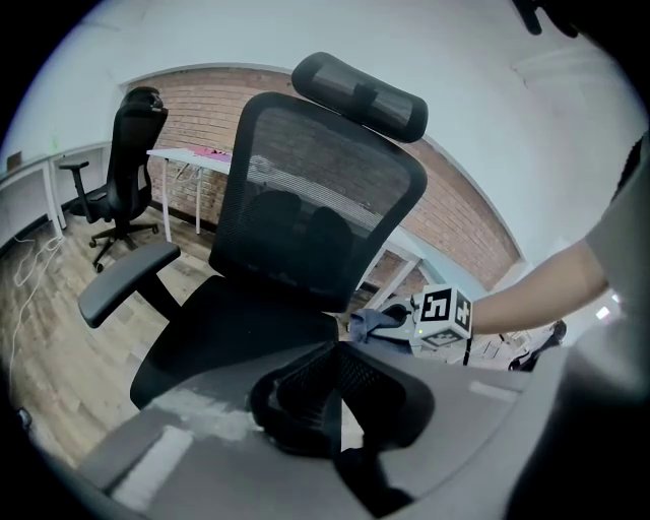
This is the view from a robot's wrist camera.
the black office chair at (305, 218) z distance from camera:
36cm
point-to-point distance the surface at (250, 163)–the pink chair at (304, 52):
not found
